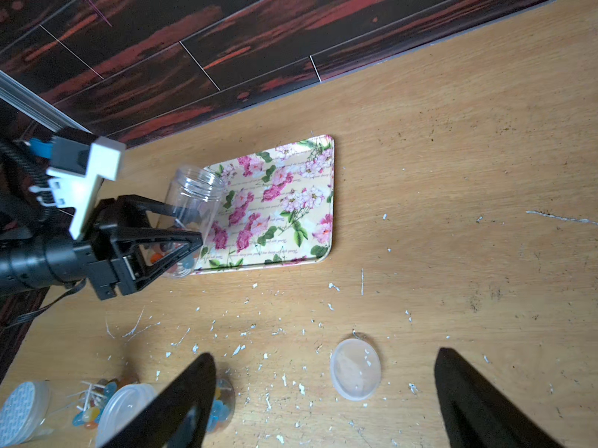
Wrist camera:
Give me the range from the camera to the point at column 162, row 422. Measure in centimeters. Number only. 7.3
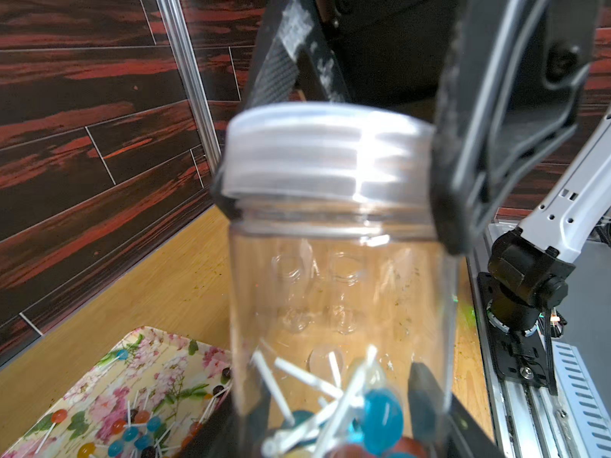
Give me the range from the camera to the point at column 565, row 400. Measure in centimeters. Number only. 29.1
